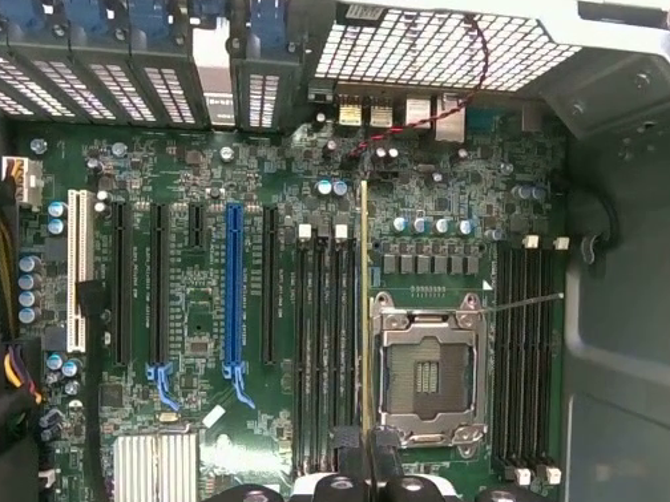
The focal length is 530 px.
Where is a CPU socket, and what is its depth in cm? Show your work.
Location: (428, 349)
Edge pixels: (428, 310), (428, 446)
Apparent size = 446 - 310 = 136 px
Real size ≈ 8.3 cm
Depth = focal length · real size / apparent size = 530 · 8.3 / 136 = 32.3 cm
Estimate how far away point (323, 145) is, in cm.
30.6
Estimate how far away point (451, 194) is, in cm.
32.0
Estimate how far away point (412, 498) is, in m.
0.104
